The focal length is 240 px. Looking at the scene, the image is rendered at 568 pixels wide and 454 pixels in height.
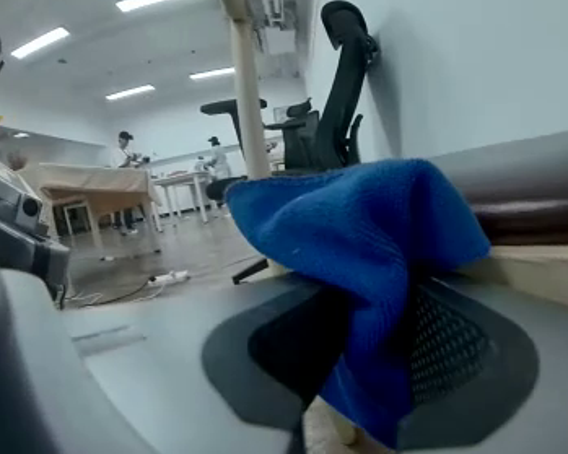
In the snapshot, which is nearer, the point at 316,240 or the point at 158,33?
the point at 316,240

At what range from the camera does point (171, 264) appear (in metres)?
2.006

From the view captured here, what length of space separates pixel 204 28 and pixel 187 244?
13.434 ft

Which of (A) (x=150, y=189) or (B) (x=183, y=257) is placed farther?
(A) (x=150, y=189)

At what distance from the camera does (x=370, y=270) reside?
87mm

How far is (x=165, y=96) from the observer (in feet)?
18.072

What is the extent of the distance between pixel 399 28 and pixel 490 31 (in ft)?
1.537

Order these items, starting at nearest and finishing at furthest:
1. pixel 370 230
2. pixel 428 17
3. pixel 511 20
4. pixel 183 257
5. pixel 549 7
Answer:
1. pixel 370 230
2. pixel 549 7
3. pixel 511 20
4. pixel 428 17
5. pixel 183 257

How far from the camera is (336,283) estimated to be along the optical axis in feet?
0.302

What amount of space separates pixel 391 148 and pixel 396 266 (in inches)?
43.54

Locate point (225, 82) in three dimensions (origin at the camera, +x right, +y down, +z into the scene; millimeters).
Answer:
(-1582, -3246, 5355)

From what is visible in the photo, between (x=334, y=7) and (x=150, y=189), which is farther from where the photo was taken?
(x=150, y=189)

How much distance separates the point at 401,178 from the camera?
0.263 ft

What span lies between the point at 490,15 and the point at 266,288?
59.4 cm

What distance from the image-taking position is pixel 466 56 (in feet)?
1.190

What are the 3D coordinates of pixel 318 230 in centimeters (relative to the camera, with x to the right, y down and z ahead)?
(1.2, 0.1, 9.0)

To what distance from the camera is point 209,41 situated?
4381 mm

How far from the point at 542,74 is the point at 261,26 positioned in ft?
14.753

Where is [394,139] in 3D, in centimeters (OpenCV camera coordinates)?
(47.5, -37.5, 95.6)

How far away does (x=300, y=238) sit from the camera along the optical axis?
3.74 inches

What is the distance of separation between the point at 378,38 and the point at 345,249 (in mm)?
1150

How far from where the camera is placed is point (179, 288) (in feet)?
4.566

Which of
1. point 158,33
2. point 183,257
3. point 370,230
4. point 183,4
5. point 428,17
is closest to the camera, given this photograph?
point 370,230
